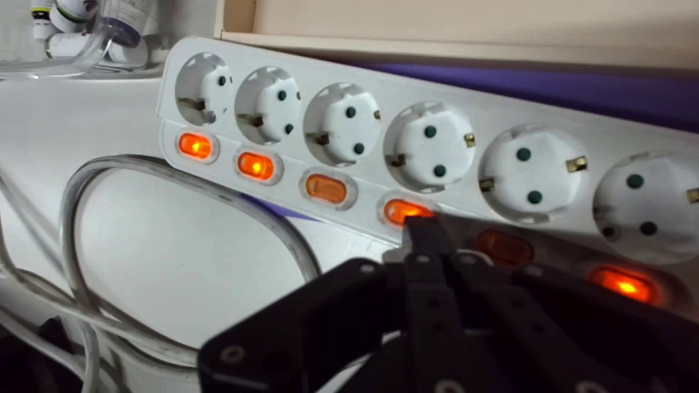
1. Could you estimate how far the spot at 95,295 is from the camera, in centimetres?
~31.2 centimetres
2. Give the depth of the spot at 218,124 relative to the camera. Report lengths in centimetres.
~21.3 centimetres
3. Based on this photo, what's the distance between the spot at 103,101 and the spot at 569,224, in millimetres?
~312 millimetres
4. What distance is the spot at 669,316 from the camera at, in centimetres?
~10.1 centimetres
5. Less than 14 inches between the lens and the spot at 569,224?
Yep
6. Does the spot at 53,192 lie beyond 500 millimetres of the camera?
Nope
